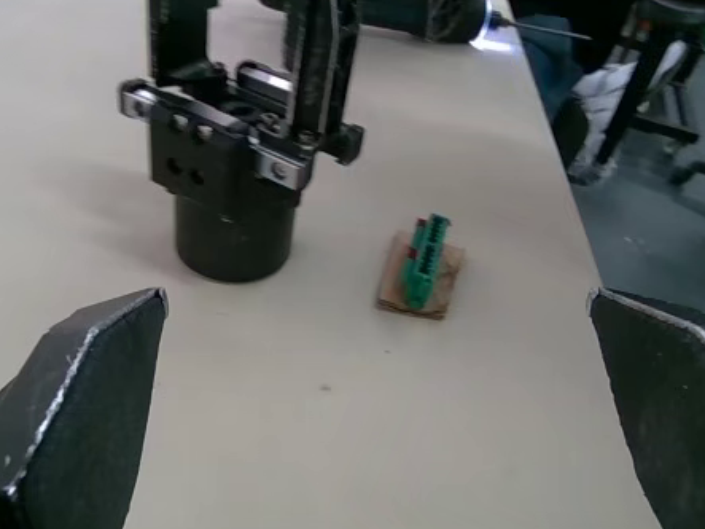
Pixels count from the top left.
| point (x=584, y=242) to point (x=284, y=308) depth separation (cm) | 7 |
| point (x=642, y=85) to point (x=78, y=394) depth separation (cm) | 87 |
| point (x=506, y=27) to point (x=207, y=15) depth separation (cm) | 32 |
